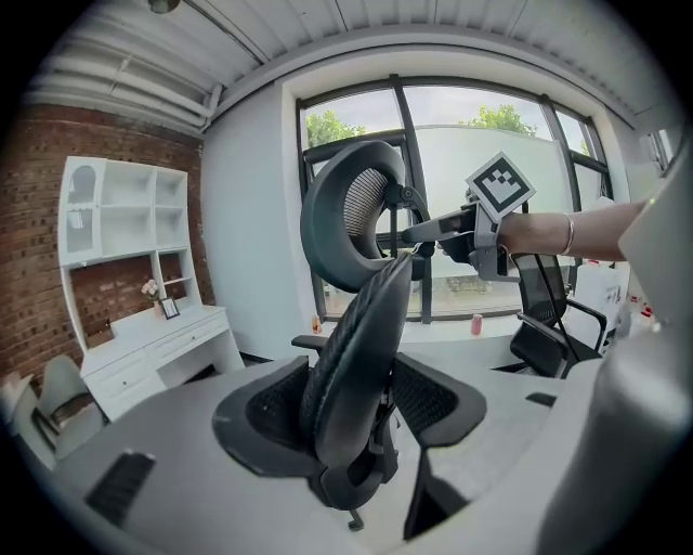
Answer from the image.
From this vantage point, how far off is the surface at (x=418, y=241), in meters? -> About 0.237 m.
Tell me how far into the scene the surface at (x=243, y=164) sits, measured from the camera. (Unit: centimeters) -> About 112.5 cm.
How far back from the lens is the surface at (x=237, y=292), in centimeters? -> About 138.6 cm.
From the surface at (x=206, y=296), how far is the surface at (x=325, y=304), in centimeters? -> About 131.4 cm.
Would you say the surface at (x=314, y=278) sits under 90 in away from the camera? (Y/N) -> Y.
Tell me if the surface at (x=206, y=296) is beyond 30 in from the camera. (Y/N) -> Y.
